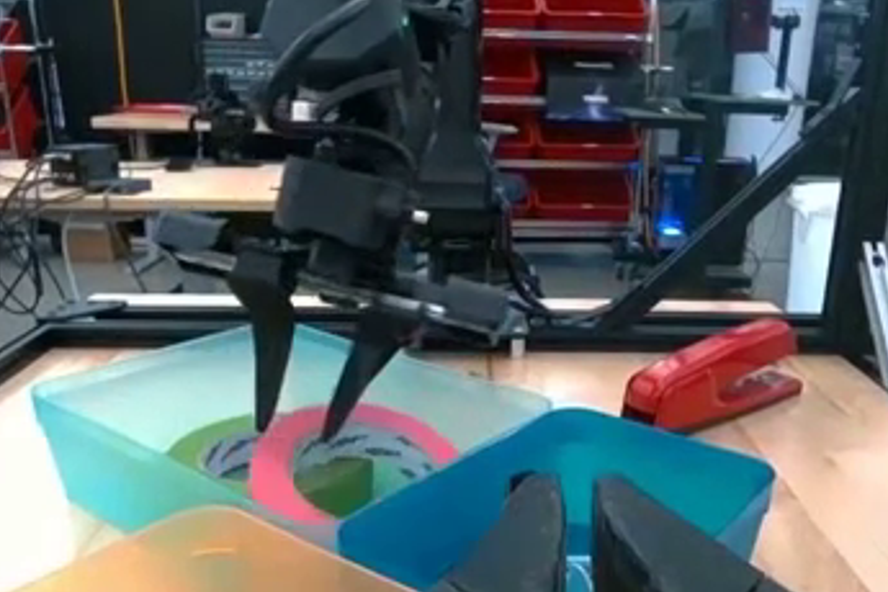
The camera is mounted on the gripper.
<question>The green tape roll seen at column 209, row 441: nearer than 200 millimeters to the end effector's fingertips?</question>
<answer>no</answer>
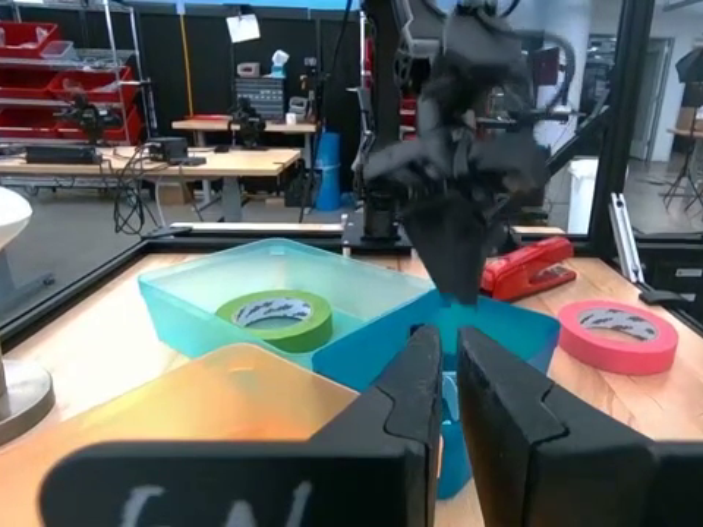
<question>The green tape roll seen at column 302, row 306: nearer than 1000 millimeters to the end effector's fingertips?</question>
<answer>yes</answer>
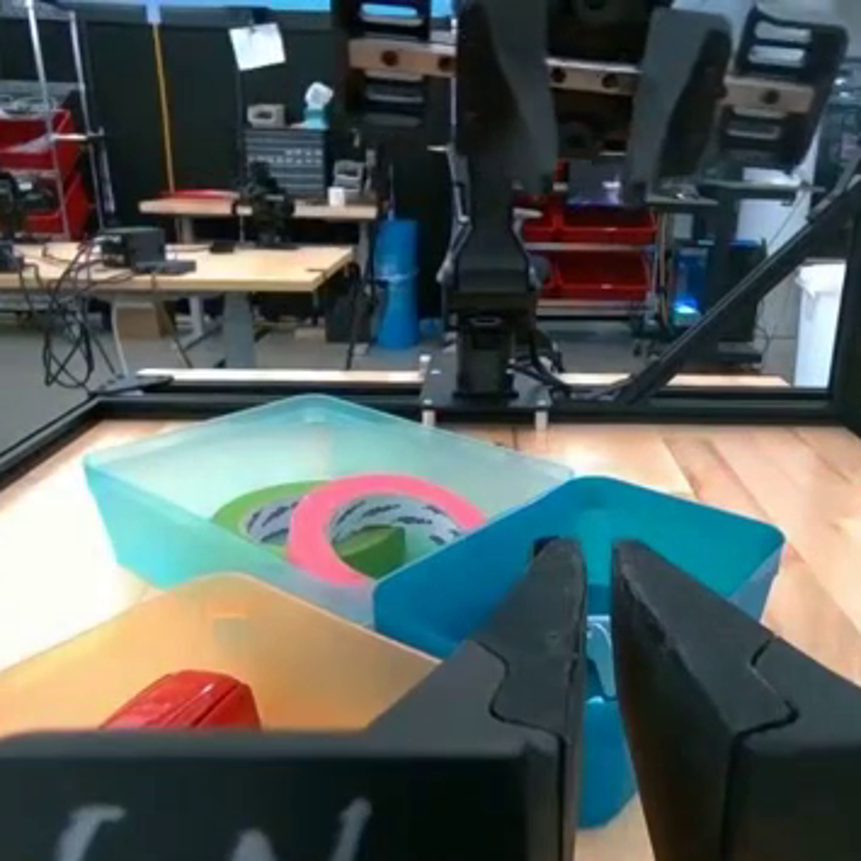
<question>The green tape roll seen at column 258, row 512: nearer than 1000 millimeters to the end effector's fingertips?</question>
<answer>yes</answer>
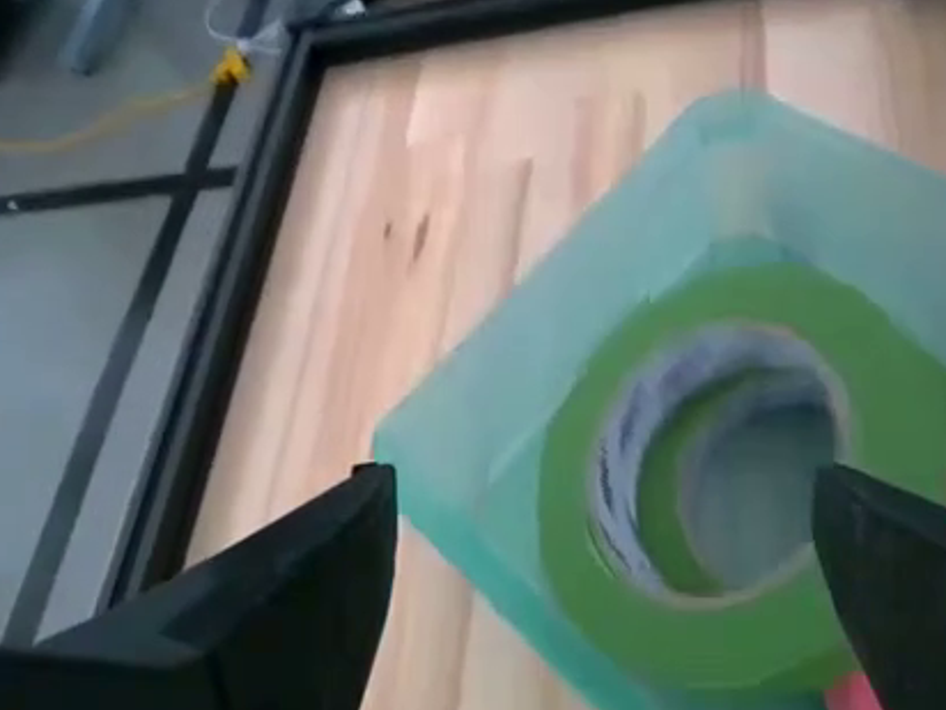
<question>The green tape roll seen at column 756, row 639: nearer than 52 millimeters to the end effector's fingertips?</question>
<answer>no</answer>
